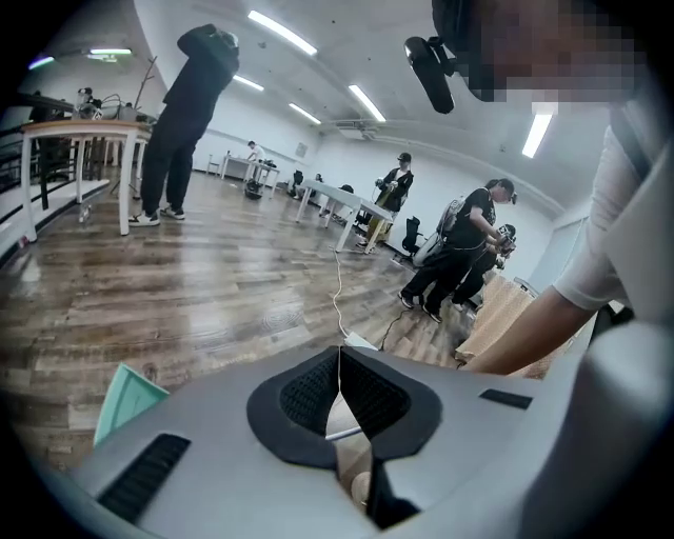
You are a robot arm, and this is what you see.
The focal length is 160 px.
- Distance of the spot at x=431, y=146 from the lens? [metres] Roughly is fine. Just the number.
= 2.96
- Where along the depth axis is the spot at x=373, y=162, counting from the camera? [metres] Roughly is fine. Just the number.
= 4.53
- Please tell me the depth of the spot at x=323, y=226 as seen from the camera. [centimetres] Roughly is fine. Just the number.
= 328
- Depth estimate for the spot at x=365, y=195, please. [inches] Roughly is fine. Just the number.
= 188
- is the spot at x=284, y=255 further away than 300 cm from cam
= no
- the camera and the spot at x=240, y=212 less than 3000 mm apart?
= yes
